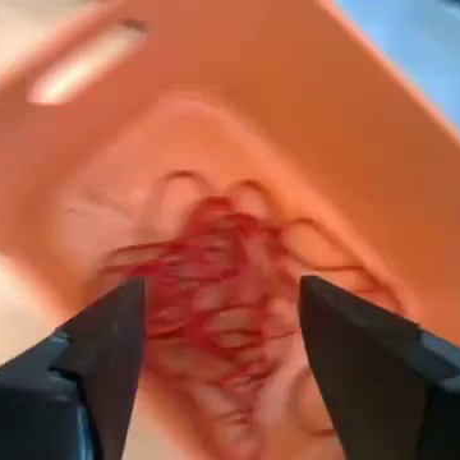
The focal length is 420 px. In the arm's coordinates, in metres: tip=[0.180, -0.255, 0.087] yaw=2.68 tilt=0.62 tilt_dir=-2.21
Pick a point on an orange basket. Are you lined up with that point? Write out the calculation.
Orange basket: pixel (251, 93)
Spot straight below the gripper: (176, 315)
Offset right in the image ≈ 0.033 m
Offset up in the image ≈ 0.105 m
Image right, in the arm's axes = (cos(yaw), sin(yaw)) = (cos(2.68), sin(2.68)) = (-0.895, 0.445)
Image up, in the arm's axes = (-sin(yaw), cos(yaw)) = (-0.445, -0.895)
Move = offset right * image right + offset up * image up = 0.033 * (-0.895, 0.445) + 0.105 * (-0.445, -0.895) = (-0.076, -0.079) m
Target = tip + move = (0.180, -0.255) + (-0.076, -0.079) = (0.104, -0.334) m
Length of the move = sqrt((-0.076)^2 + (-0.079)^2) = 0.110 m
Lined up (within 0.02 m)? 0.110 >= 0.02, so no
